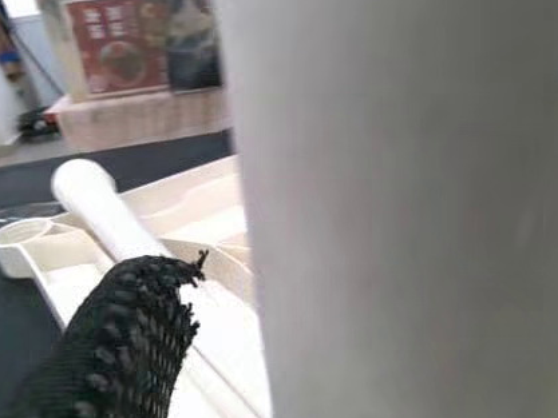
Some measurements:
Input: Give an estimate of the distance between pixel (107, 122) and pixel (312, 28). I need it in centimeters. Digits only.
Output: 111.7
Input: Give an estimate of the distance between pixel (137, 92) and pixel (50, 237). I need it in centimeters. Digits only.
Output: 73.9
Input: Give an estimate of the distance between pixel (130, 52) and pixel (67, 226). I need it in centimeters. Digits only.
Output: 71.9
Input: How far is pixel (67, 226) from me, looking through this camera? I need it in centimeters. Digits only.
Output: 47.1
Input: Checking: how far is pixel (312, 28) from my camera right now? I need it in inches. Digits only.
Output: 2.9
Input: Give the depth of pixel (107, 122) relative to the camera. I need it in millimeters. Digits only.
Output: 1122
